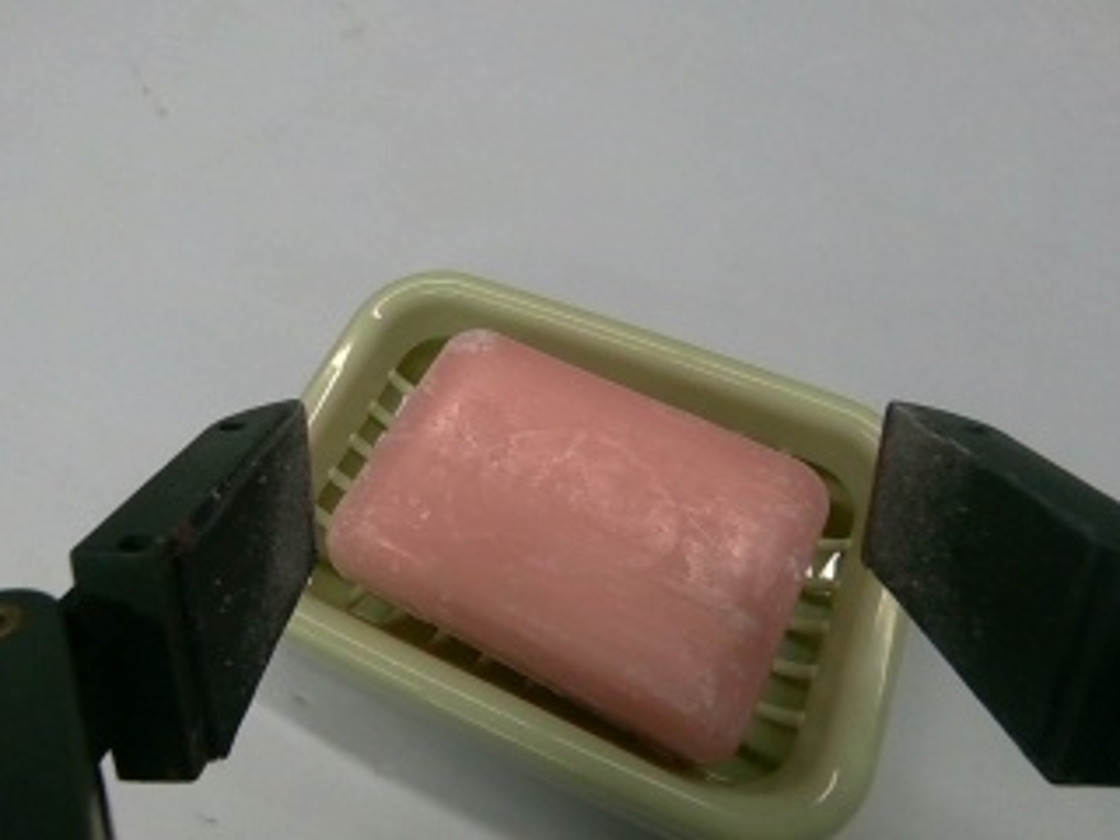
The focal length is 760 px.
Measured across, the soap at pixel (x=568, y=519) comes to 5.2 cm.
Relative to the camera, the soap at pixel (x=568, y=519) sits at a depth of 12.8 cm.
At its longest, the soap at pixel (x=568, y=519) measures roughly 7.6 cm.
